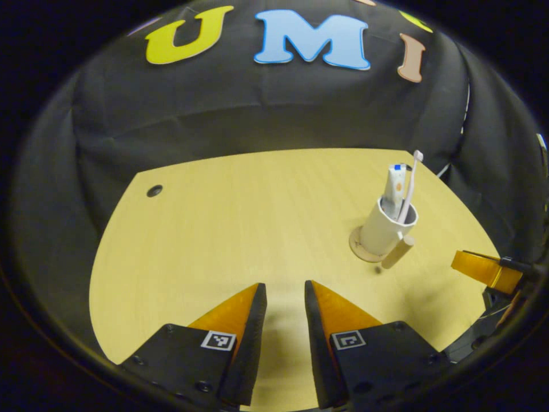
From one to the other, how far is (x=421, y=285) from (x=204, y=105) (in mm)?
806

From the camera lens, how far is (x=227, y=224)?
0.40 m

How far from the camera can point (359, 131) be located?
612 mm

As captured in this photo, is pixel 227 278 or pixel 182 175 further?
pixel 182 175

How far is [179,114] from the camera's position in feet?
1.59

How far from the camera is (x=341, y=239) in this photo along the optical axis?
1.162 feet

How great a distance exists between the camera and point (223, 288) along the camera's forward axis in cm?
28.4

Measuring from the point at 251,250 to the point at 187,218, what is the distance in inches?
7.60

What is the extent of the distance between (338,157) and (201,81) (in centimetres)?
57.0

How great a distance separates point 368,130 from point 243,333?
0.79 m

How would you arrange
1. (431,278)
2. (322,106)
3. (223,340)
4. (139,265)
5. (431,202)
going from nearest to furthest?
(223,340) → (431,278) → (139,265) → (431,202) → (322,106)

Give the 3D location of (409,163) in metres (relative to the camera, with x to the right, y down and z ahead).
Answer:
(0.589, -0.214, 0.614)

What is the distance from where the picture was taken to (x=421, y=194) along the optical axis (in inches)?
18.13

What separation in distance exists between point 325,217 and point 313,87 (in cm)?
47.9

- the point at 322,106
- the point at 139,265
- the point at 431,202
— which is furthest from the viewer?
the point at 322,106

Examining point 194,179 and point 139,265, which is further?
point 194,179

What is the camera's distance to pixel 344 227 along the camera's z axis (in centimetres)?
37.7

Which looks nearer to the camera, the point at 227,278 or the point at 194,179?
the point at 227,278

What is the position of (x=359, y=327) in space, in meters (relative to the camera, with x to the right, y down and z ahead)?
(0.044, 0.075, 0.069)

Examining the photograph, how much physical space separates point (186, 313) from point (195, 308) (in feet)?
0.07

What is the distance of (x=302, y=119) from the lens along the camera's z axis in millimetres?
563

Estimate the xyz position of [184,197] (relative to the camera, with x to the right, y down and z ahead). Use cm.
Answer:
(-25.7, -2.9, 47.2)

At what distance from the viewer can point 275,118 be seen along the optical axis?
1.809 ft
